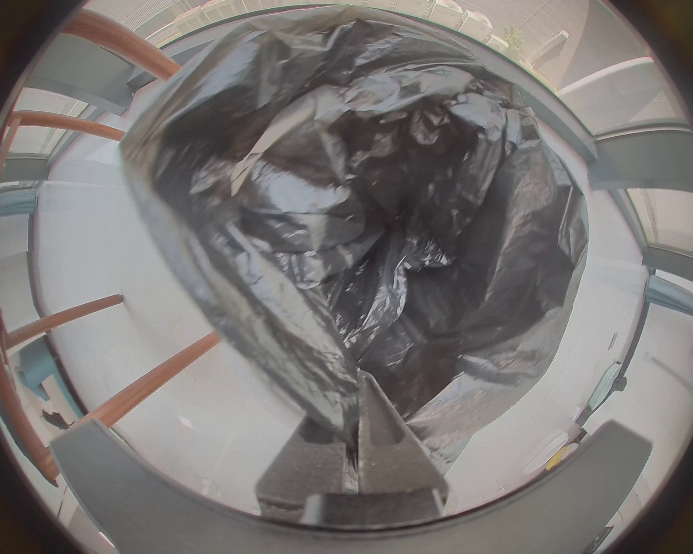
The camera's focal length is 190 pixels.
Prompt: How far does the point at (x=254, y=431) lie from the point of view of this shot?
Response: 37.4 cm

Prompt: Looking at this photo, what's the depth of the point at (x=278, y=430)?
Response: 37.9 cm

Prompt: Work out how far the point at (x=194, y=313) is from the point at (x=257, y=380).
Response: 20.1 cm

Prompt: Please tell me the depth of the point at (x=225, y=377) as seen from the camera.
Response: 35.4 cm

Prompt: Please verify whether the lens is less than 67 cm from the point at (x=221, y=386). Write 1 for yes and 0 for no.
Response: 1

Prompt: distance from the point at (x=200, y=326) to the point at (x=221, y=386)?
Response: 15.5 cm

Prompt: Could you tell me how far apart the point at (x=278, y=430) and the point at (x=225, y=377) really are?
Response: 19.4 cm

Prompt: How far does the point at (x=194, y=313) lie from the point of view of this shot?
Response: 33.4 cm

